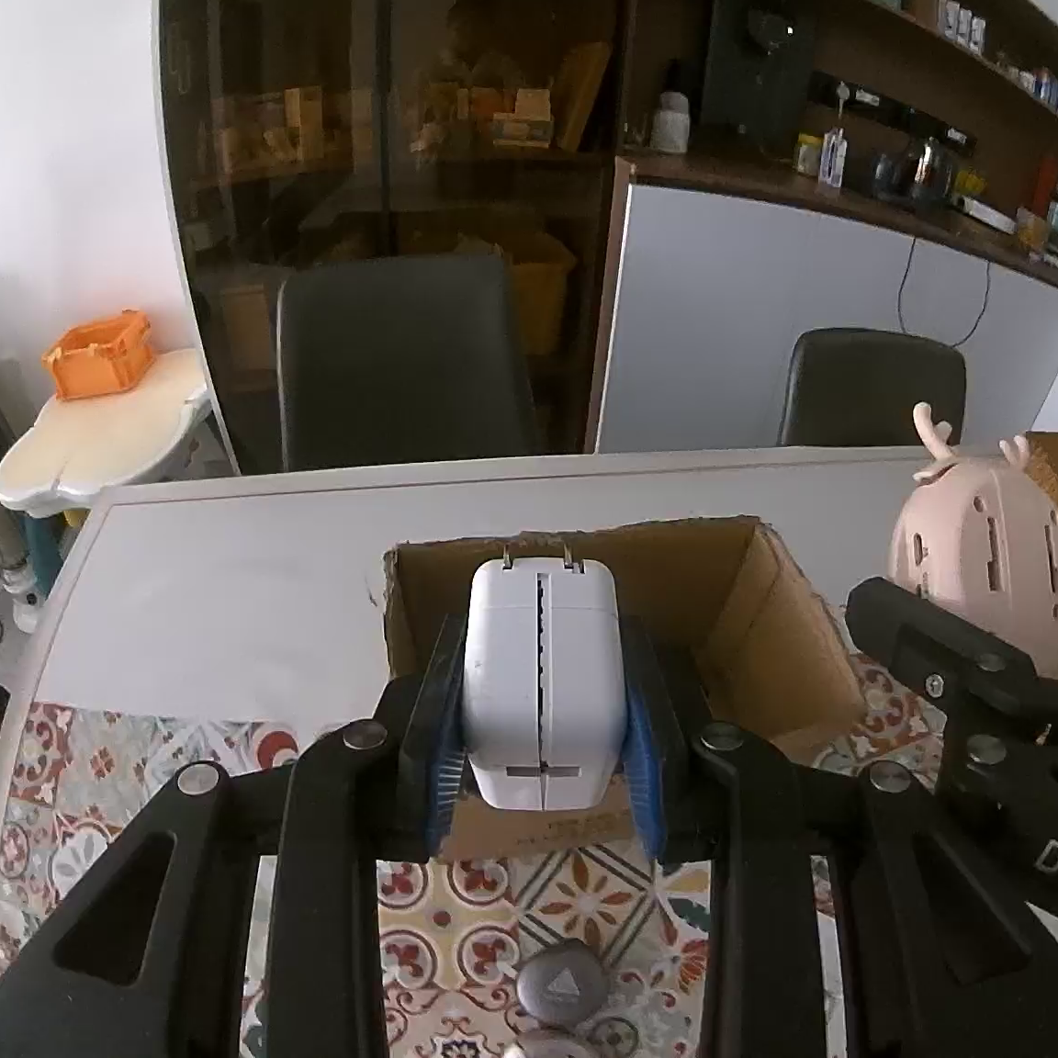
Query: is the white charger block at (545, 669) thinner than 6.7 centimetres across
Reply YES or NO.
Result: YES.
Query: What is the distance between the camera and the patterned tile cloth at (458, 927)?
Result: Approx. 26.5 centimetres.
Query: Which is nearer to us in this shot, the white charger block at (545, 669) or the cardboard box at (714, 587)?
Result: The white charger block.
